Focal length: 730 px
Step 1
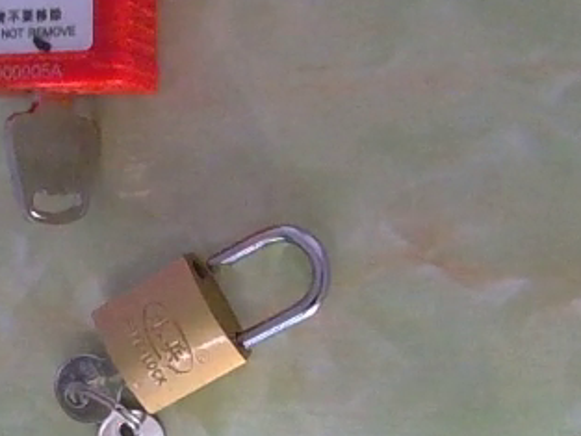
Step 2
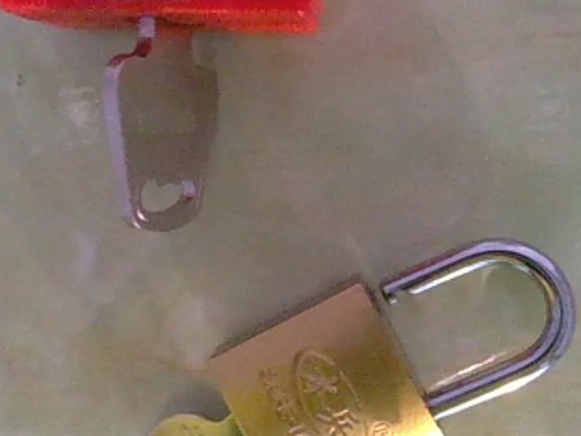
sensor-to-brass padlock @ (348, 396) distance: 9.8cm
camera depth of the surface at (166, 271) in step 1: 14.5cm
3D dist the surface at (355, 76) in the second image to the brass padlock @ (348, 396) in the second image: 4.4cm
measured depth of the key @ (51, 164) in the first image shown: 14.2cm
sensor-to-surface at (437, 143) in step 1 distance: 14.3cm
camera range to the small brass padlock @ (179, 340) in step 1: 14.4cm
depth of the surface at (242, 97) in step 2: 10.4cm
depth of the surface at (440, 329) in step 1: 14.6cm
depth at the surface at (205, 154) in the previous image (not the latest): 15.1cm
